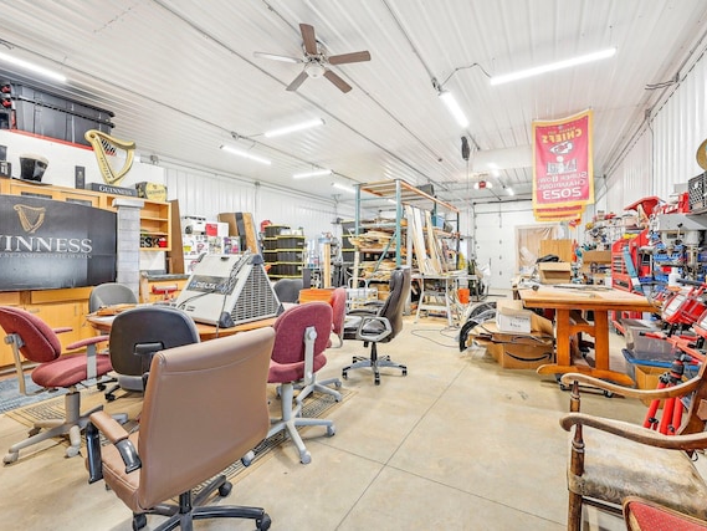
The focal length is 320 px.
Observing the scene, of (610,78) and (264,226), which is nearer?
(610,78)

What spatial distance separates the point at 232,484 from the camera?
1894 millimetres

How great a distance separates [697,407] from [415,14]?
4181mm

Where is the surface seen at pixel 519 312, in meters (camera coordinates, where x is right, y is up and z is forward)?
(1.94, -0.55, 3.60)

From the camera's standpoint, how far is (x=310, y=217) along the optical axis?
1337 cm

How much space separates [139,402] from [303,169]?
7.94 m

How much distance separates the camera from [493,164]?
25.0ft

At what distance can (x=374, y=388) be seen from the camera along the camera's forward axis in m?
3.24

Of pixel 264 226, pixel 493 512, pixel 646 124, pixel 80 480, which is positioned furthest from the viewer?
pixel 264 226

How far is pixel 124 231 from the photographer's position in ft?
15.3

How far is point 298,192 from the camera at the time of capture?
41.4 feet

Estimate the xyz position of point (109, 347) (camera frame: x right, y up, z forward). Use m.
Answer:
(-1.42, -0.48, 1.96)

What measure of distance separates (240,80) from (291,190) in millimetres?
7295

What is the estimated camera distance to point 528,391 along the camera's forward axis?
303 centimetres

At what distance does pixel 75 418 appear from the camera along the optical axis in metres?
2.40

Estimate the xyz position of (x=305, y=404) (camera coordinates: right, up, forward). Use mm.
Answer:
(-428, -1259, 2921)

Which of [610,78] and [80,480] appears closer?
[80,480]

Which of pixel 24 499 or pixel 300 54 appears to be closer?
pixel 24 499

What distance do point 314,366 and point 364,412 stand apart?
29.8 inches

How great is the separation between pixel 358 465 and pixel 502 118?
645 centimetres

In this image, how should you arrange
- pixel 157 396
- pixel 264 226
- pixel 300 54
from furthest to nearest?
pixel 264 226
pixel 300 54
pixel 157 396

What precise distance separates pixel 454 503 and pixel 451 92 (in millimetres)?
5285

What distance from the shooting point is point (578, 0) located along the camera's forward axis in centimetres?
320
